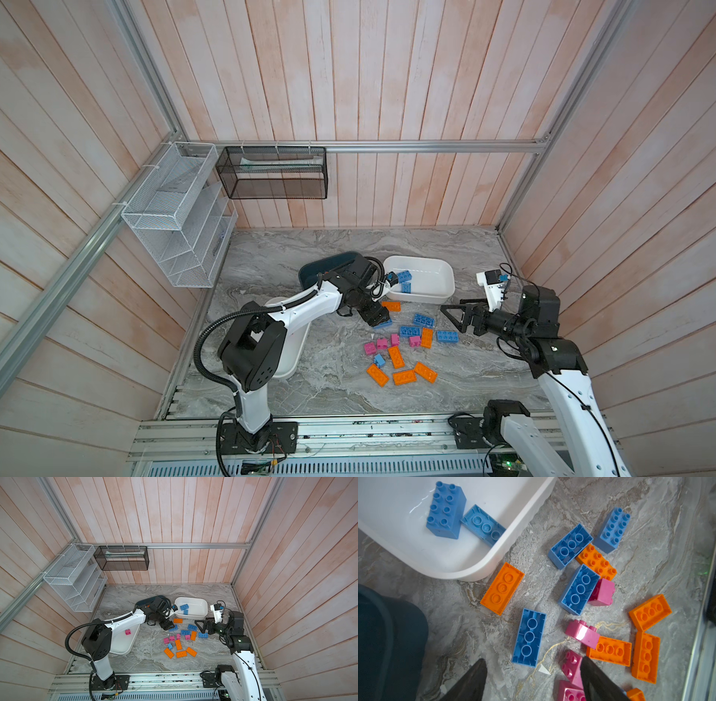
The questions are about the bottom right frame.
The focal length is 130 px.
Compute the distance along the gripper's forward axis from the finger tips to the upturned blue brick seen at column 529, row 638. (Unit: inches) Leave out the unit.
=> 2.4
